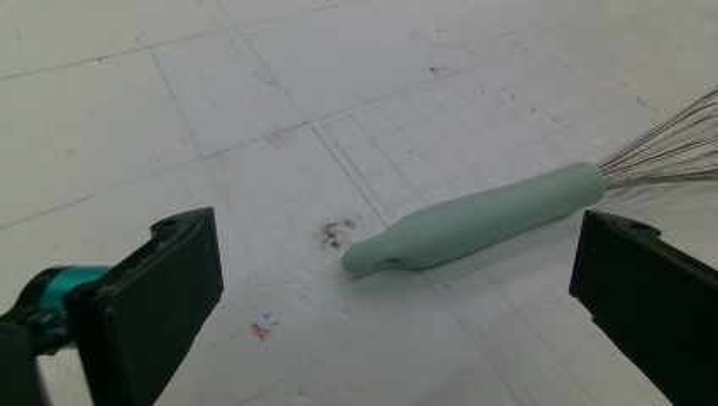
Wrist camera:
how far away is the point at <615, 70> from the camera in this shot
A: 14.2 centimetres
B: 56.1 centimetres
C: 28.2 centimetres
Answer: C
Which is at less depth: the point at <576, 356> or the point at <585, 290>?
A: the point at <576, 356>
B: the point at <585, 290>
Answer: B
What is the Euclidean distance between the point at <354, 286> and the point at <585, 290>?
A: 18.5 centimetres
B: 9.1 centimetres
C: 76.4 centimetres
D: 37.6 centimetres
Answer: B
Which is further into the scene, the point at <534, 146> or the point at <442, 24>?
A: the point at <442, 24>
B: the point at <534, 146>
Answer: A
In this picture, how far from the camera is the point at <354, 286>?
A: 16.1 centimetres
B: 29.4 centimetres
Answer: A
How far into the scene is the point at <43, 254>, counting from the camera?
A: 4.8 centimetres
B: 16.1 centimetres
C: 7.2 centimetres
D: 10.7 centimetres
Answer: B
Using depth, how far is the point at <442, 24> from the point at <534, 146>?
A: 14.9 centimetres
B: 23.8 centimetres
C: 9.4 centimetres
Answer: A
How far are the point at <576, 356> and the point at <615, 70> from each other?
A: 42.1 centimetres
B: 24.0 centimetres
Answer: B
